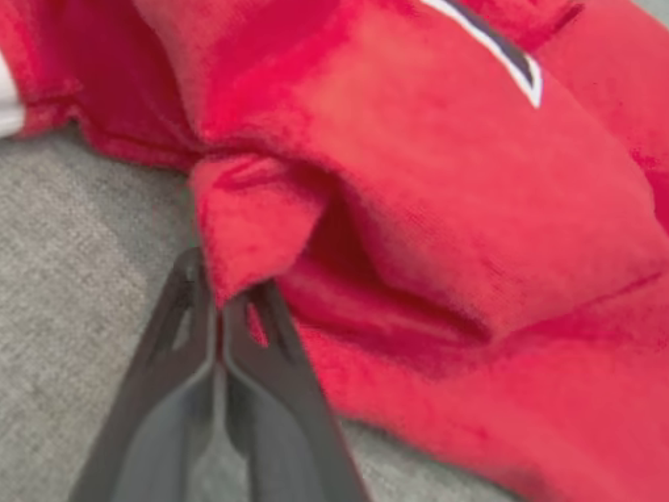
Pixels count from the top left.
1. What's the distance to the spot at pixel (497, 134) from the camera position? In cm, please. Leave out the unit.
10.7
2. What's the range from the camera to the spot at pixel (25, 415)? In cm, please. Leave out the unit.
9.2
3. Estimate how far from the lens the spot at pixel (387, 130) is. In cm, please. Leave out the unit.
9.6
